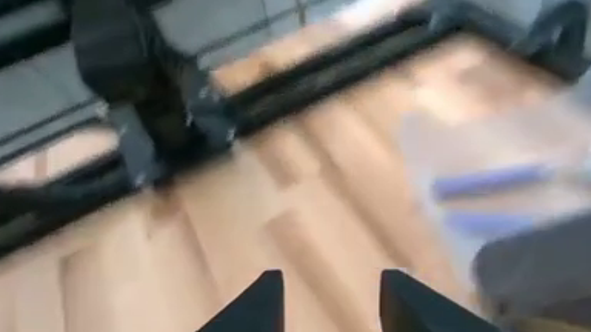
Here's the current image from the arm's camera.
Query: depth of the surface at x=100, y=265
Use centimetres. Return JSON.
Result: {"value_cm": 48}
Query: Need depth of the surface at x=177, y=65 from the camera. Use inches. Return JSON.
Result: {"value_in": 20}
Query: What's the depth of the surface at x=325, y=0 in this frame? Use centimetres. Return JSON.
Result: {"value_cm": 272}
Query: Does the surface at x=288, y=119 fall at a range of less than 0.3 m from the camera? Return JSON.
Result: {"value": false}
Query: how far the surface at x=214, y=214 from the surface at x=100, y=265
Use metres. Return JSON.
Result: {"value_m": 0.12}
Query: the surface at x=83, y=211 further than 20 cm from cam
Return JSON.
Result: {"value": true}
